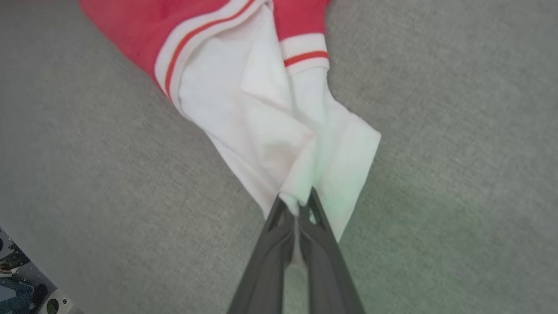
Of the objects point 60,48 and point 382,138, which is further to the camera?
point 60,48

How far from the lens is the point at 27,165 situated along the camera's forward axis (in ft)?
0.569

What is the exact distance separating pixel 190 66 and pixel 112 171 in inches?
3.41

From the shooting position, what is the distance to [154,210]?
5.85 inches

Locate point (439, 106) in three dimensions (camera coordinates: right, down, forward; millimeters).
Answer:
(86, -27, 124)

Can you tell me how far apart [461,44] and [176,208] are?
0.619 feet

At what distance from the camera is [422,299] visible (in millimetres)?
120

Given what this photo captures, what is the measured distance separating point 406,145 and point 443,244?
53mm

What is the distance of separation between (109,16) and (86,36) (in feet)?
0.116

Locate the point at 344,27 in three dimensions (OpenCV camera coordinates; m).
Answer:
(0.038, -0.074, 0.134)

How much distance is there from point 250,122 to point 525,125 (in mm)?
145

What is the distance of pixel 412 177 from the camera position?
12.3 centimetres

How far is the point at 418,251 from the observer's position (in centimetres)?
12.1

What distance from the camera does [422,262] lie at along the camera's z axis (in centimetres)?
12.0

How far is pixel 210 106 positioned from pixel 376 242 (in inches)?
4.31

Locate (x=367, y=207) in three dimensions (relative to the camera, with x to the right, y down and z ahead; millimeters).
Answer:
(46, 27, 125)

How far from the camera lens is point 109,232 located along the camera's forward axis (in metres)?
0.157

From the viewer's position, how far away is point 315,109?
0.380 feet

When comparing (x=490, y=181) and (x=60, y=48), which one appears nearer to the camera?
(x=490, y=181)

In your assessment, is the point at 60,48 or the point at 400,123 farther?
the point at 60,48

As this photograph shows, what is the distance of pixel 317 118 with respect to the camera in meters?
0.116
